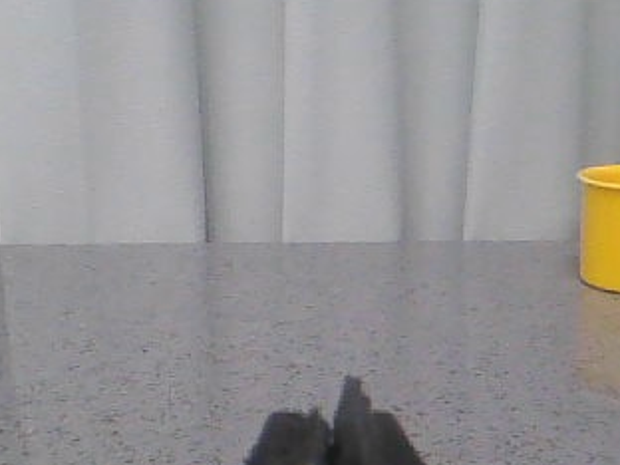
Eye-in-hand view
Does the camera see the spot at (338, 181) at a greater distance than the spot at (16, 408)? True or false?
True.

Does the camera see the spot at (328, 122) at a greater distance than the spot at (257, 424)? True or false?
True.

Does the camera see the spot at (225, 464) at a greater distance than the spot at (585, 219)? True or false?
False.

